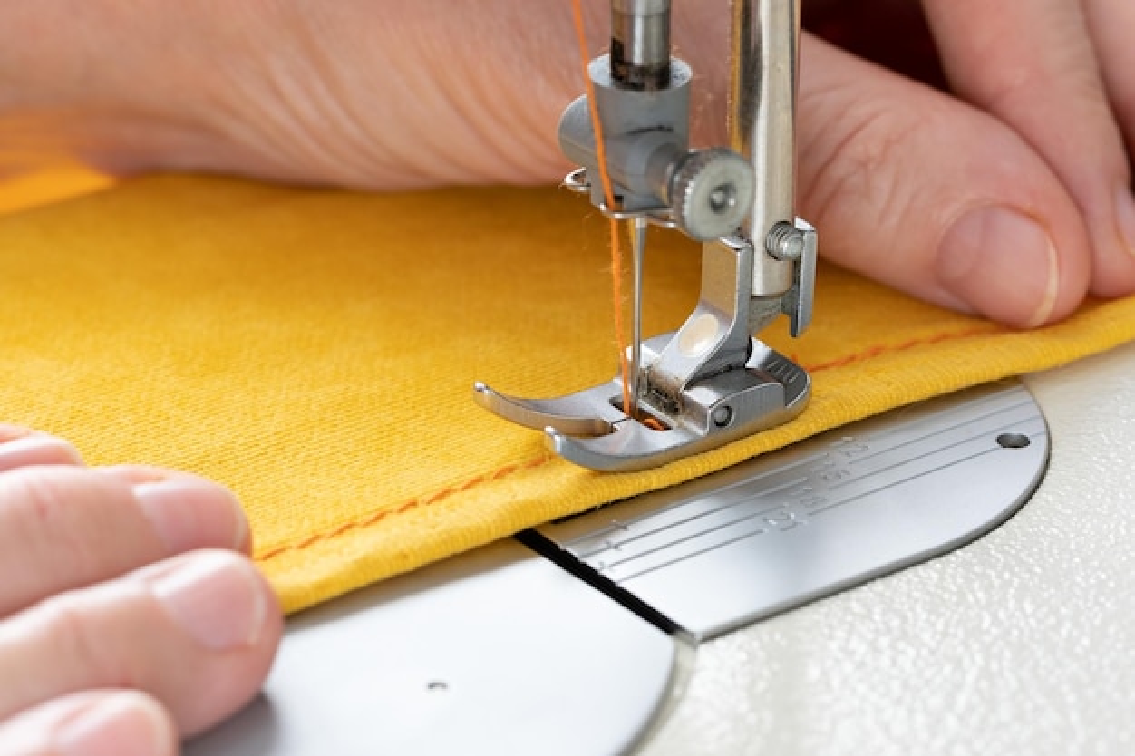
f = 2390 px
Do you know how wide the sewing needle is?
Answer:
The sewing needle is approximately 0.1cm in width.
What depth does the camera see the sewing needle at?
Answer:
Looking through the camera, the sewing needle is about 23.5cm away.
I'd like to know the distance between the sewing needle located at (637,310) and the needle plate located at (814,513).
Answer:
A string stretched from the sewing needle located at (637,310) to the needle plate located at (814,513) would measure 2.6cm.
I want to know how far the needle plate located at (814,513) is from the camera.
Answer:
The needle plate located at (814,513) lies at roughly 23.4cm from the camera.
